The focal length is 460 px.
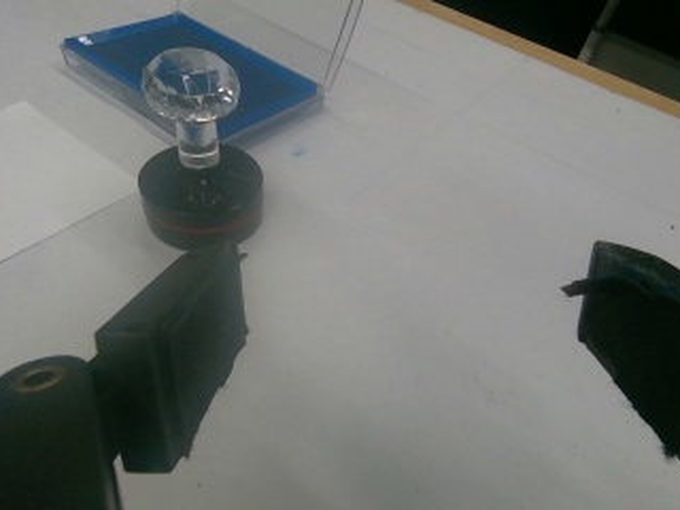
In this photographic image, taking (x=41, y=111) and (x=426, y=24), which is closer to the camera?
(x=41, y=111)

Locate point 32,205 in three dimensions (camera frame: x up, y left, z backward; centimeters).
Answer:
(2.2, 13.7, -21.6)

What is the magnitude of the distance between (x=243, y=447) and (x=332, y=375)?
0.040 m

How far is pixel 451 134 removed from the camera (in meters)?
0.303

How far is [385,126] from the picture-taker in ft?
0.981

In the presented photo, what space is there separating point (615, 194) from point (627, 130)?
3.88 inches

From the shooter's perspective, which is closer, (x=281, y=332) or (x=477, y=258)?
(x=281, y=332)

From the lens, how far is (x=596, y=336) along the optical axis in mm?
90

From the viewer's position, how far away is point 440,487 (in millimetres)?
151

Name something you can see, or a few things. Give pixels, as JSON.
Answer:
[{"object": "clear crystal knob", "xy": [190, 90]}]

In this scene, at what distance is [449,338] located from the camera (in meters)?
0.192

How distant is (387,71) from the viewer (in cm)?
35.3

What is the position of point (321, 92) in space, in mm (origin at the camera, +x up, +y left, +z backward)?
(102, 11, -291)

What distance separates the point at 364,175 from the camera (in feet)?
0.853

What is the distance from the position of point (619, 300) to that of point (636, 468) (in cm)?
12.1

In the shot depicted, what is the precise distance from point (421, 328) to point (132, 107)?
209 millimetres

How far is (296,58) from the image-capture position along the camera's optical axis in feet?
1.137
